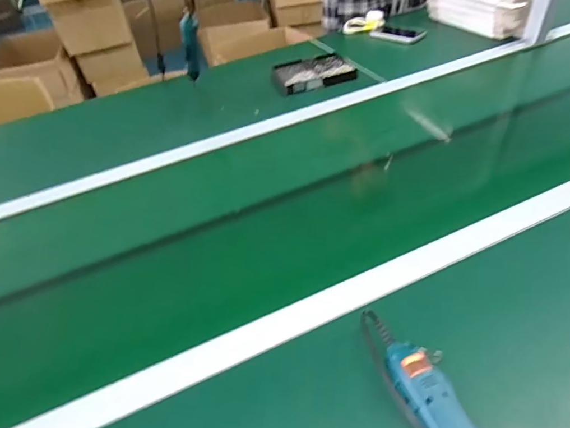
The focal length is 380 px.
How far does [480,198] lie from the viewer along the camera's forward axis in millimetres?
1199

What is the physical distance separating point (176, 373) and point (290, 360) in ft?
0.440

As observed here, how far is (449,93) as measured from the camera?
45.70 inches

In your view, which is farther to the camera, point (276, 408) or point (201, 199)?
point (201, 199)

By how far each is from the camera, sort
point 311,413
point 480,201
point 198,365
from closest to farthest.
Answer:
point 311,413, point 198,365, point 480,201

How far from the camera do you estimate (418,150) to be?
3.603 feet

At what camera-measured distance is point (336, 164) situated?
128.8 cm

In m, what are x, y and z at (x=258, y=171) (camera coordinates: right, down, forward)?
(-0.080, -0.125, 1.135)

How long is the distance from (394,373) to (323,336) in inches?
3.32

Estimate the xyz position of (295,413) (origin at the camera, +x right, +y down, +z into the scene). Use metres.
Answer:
(0.010, 0.206, 0.398)

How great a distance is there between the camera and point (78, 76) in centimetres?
228.5

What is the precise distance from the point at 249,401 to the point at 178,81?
82.1 centimetres

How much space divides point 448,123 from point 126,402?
3.880ft

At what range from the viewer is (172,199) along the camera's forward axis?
127.3 cm

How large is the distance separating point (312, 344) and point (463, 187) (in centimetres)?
92.9

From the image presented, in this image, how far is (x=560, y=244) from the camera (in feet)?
1.648

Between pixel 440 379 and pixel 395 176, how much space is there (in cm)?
78.5

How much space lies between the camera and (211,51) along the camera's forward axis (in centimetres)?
203.3

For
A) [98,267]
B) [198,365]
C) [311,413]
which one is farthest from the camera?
[98,267]

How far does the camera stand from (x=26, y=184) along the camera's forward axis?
114.0cm

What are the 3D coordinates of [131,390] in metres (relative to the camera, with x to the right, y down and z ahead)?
(-0.171, 0.196, 0.428)

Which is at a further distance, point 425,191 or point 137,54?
point 137,54
